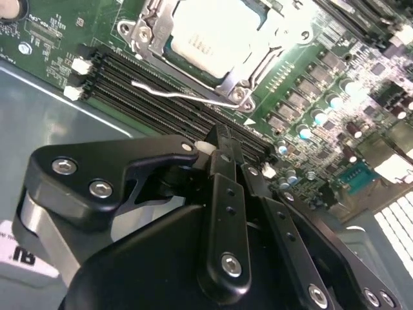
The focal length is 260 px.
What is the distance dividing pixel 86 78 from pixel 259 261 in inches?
5.90

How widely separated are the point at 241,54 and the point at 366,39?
0.074 meters

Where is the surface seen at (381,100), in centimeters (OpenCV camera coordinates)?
(11.8, -3.5, 17.0)

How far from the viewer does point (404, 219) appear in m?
0.167

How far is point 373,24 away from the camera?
5.68 inches

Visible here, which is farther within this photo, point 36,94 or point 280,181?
point 280,181

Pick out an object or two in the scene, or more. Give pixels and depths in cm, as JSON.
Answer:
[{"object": "cpu cover", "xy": [149, 33], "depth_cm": 15.2}]

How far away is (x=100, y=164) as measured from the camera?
3.05 inches

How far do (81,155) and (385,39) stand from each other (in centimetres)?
16.4

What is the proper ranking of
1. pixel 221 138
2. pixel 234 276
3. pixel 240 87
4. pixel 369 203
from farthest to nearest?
pixel 369 203 > pixel 240 87 > pixel 221 138 > pixel 234 276

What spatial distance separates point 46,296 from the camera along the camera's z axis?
0.098 metres

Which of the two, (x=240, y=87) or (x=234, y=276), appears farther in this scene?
(x=240, y=87)

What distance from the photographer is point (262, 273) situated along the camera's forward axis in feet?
0.238

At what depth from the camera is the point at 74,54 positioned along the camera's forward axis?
167 mm

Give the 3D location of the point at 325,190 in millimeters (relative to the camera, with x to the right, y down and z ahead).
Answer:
(102, 31, 216)

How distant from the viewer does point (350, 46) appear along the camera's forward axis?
0.155 meters

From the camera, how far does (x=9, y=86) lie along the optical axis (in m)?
0.162

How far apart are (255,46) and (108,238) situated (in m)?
0.133
